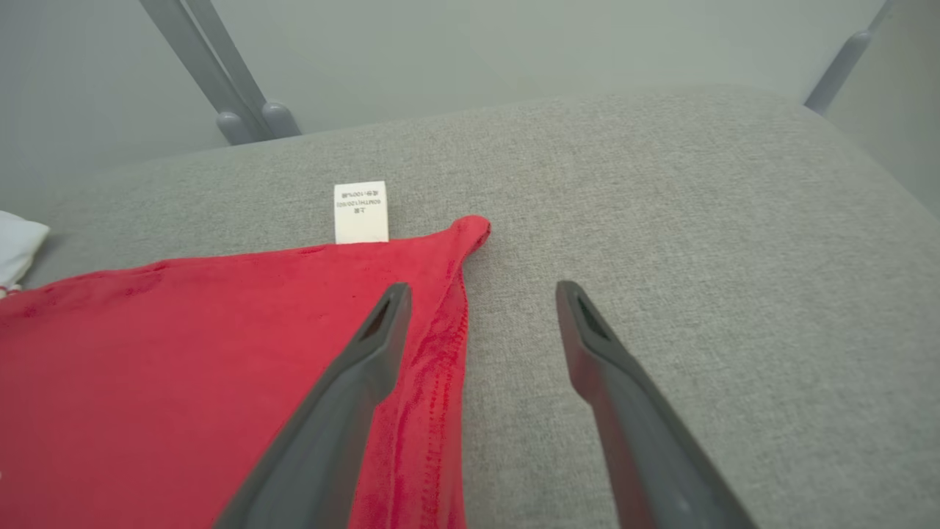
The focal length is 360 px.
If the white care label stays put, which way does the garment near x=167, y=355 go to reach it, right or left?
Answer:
Right
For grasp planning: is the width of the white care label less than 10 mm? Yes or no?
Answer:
No
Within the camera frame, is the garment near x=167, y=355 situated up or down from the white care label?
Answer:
Down
